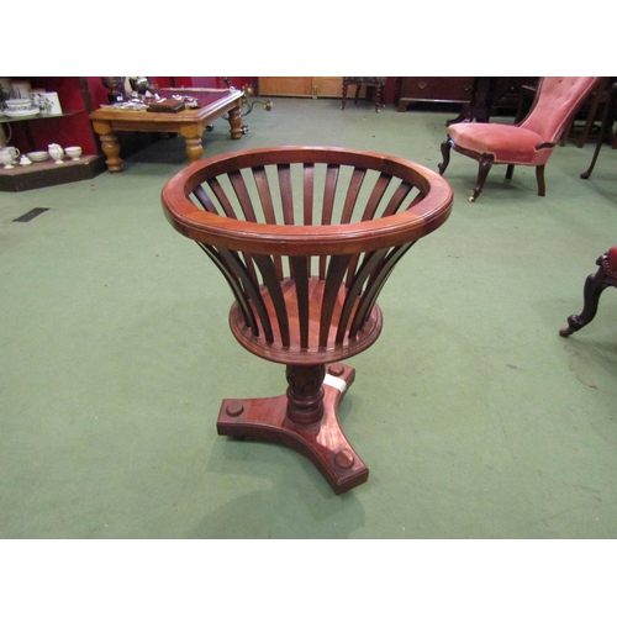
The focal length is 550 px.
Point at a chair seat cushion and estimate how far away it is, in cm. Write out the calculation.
Pixel: (501, 142)
Edge pixels: (448, 130), (549, 153)
Size in the image = sqrt((549 - 448)^2 + (153 - 130)^2) = 104 px
Physical size: about 49.3 cm
Depth = focal length * physical size / size in the image = 550 * 49.3 / 104 = 260.7 cm
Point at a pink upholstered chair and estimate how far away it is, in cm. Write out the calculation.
Pixel: (522, 133)
Edge pixels: (442, 174), (601, 78)
Size in the image = sqrt((601 - 442)^2 + (174 - 78)^2) = 186 px
Physical size: about 88.4 cm
Depth = focal length * physical size / size in the image = 550 * 88.4 / 186 = 261.4 cm
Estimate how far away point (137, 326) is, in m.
1.834
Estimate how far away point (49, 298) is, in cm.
194.4
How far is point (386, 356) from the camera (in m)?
1.745
